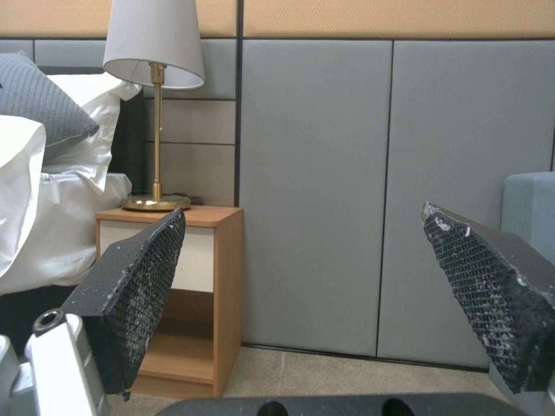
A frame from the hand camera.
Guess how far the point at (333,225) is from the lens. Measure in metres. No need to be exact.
1.02 metres
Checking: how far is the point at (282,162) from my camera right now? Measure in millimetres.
1015 millimetres
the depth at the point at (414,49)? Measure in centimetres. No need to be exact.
94 centimetres
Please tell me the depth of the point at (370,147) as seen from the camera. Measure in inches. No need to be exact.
39 inches
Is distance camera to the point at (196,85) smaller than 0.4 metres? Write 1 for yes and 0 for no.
0
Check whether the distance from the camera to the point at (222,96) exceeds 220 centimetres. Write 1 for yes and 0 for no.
0
